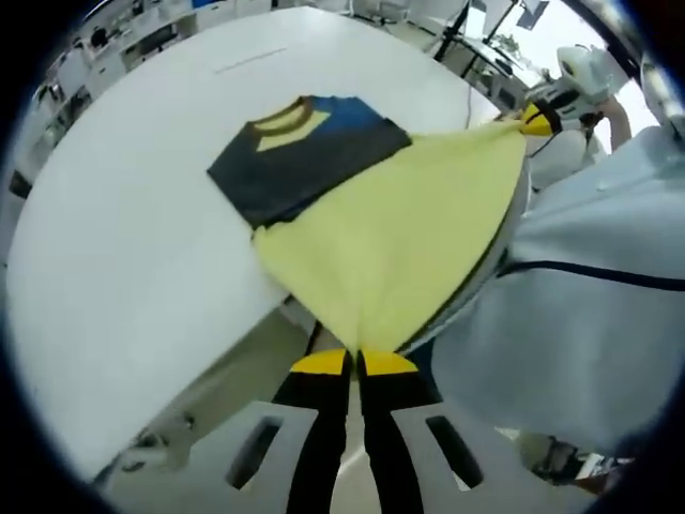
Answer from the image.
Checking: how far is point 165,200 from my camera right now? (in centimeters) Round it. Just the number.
27
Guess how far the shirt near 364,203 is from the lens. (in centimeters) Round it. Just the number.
25
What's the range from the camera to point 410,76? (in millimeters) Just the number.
497
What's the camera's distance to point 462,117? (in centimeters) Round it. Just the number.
48
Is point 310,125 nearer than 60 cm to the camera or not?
yes
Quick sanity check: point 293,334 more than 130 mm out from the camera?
yes
